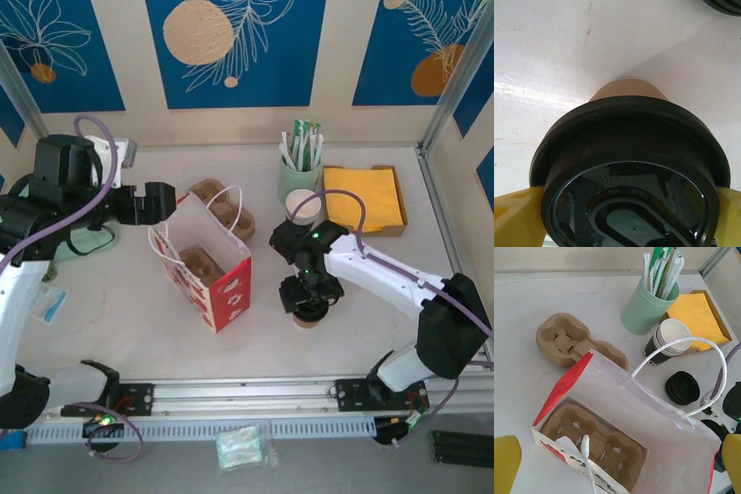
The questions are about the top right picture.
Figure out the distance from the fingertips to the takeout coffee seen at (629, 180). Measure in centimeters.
2.4
